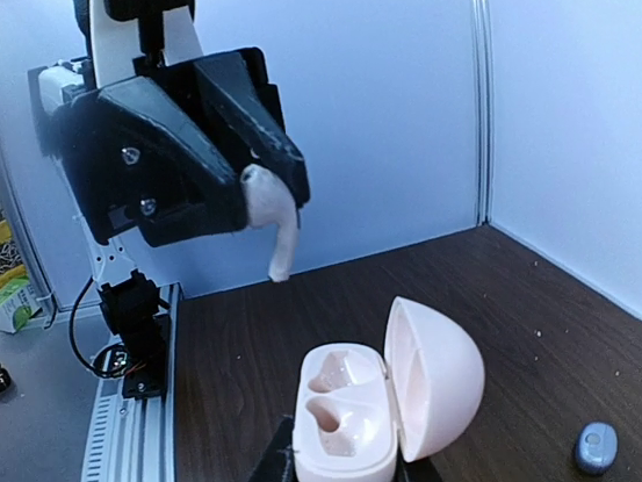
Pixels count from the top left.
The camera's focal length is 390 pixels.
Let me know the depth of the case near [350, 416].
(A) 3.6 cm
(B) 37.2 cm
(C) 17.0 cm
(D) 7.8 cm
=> (D)
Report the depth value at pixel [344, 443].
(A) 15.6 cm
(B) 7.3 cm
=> (B)
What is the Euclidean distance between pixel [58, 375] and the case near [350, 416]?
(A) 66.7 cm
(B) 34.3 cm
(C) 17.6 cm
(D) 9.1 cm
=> (A)
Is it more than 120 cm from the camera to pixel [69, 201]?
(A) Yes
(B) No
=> (B)
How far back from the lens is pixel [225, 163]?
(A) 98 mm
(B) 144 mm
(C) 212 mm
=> (A)
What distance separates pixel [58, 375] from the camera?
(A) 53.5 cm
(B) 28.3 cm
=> (A)
